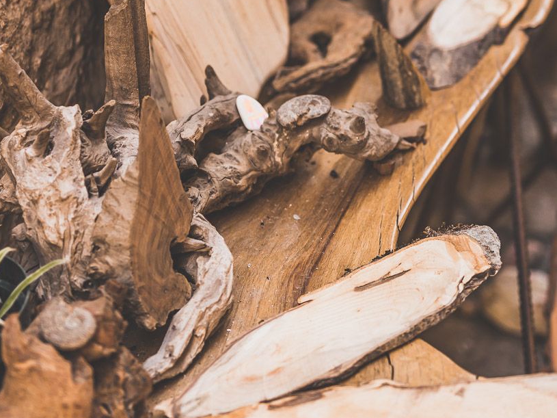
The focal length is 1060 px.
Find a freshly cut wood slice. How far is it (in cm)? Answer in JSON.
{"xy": [344, 323], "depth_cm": 80.6}
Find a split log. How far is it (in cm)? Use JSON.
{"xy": [102, 171], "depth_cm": 82.1}
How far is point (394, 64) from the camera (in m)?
1.016
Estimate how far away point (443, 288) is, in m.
0.820
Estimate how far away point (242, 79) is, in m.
1.060
